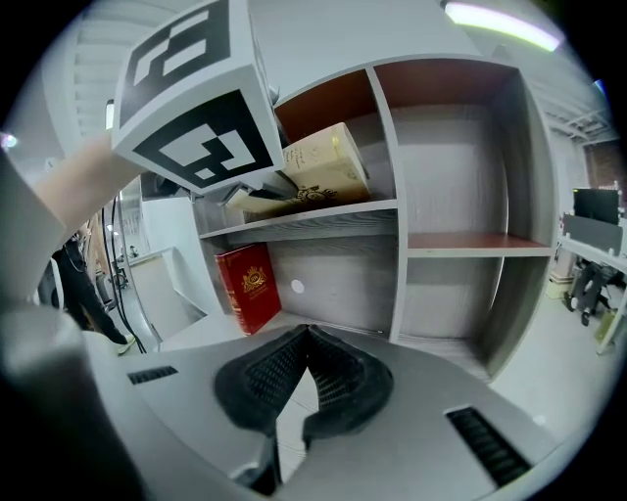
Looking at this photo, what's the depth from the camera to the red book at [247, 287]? It's roughly 424 millimetres from the lens.
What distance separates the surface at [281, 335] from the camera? About 91 millimetres from the camera.
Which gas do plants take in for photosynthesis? Carbon dioxide
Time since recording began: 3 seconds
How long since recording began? It has been 3 seconds since recording began.
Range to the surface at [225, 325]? About 482 millimetres from the camera.
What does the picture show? A wide-angle view from above a gripper shows a grey shelf unit holding a few books, with a cube bearing black-and-white markers at the upper left.
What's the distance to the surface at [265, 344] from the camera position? Around 75 millimetres.
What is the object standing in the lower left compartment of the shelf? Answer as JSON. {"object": "red book"}
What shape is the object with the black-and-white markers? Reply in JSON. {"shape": "cube"}
